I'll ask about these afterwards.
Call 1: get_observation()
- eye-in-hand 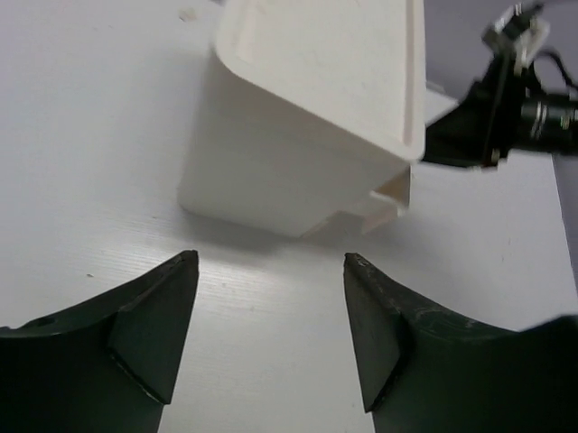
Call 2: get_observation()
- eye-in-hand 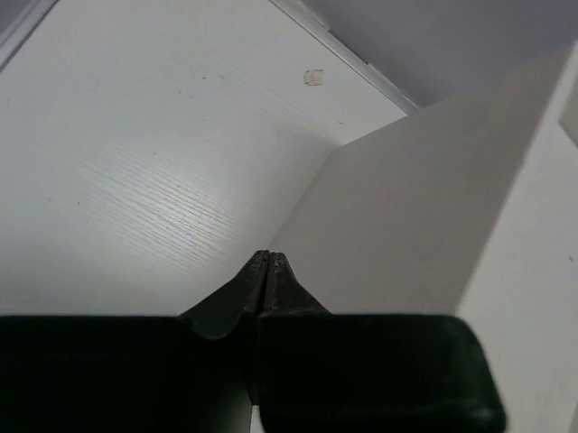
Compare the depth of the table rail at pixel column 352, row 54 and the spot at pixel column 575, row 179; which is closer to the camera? The spot at pixel column 575, row 179.
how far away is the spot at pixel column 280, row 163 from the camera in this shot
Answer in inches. 17.1 inches.
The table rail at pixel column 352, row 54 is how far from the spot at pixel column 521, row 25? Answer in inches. 7.9 inches.
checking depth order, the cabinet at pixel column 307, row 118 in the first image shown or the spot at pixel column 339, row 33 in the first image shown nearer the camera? The cabinet at pixel column 307, row 118 in the first image shown.
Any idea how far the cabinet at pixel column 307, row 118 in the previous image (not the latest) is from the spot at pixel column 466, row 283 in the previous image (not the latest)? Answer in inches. 19.2 inches.
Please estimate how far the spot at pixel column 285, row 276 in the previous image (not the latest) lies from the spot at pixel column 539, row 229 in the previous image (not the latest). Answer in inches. 22.3 inches.
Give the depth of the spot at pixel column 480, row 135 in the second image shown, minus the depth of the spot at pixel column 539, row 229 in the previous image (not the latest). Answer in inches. -19.3 inches.
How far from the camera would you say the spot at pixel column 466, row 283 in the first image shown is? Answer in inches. 23.7 inches.
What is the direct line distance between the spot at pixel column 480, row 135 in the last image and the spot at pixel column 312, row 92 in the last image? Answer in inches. 10.9 inches.
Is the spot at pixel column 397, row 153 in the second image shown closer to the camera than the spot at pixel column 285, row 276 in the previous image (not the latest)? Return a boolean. True
